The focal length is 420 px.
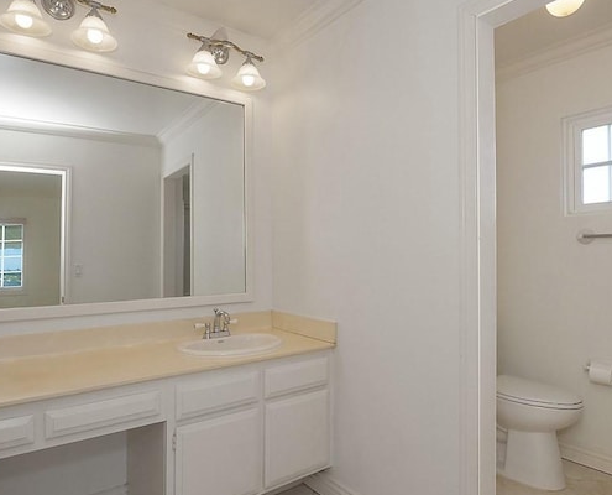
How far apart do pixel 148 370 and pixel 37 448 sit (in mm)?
413

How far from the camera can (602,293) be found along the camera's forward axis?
238cm

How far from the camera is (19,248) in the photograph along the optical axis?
1.79m

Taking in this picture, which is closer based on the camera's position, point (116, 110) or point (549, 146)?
point (116, 110)

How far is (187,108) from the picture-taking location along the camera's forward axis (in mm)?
2260

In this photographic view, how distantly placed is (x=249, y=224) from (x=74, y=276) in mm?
936

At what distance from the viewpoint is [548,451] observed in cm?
219

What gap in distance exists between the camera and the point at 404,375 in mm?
1750

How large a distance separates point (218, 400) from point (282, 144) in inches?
57.2

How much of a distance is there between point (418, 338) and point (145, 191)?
1485 mm

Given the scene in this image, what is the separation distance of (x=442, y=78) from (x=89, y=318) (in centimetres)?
181

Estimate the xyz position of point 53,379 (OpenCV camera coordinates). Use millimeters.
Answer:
(-903, 472, 1490)

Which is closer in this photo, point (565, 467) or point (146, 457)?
point (146, 457)

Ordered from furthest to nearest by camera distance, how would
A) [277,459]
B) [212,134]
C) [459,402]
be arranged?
[212,134] > [277,459] > [459,402]

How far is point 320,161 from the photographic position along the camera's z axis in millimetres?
2183

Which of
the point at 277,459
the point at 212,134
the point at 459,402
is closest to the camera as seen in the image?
the point at 459,402

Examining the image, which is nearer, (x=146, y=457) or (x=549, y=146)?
(x=146, y=457)

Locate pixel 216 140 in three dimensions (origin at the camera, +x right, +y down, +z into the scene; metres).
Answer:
(-0.49, -0.59, 2.35)

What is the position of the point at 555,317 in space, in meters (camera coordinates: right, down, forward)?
(1.52, 0.43, 2.59)

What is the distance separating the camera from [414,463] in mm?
1685

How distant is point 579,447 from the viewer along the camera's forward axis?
246 cm

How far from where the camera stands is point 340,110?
2075mm

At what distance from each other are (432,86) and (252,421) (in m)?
1.55
